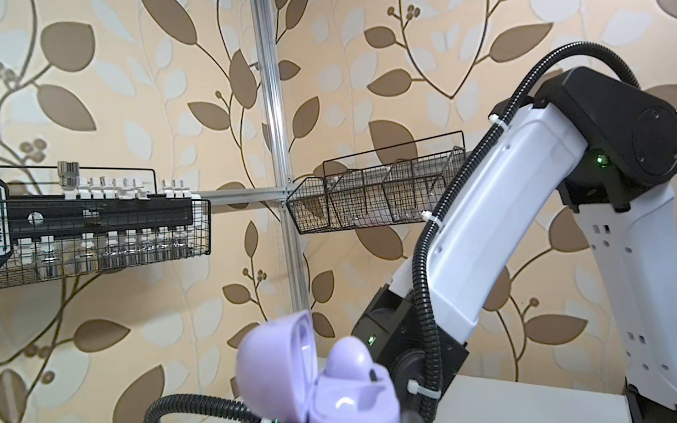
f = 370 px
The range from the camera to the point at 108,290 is 65.4 centimetres.
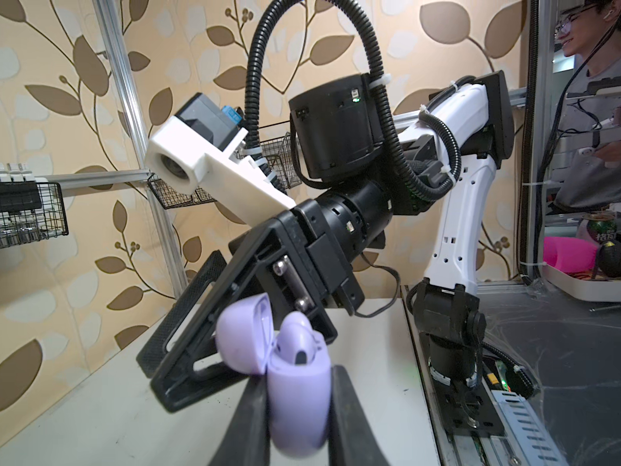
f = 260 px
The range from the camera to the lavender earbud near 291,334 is 8.0 centimetres.
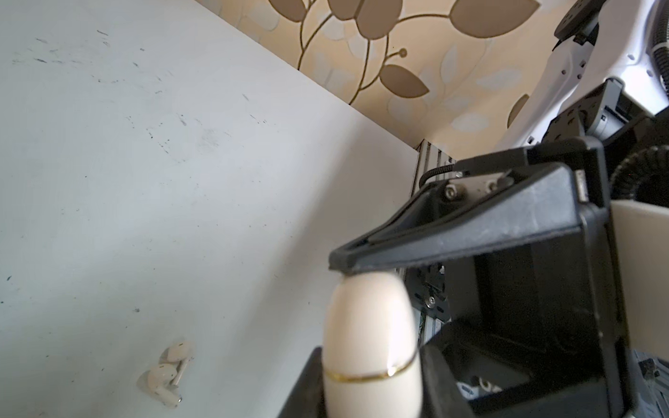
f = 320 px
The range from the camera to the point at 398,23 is 59.1 centimetres.
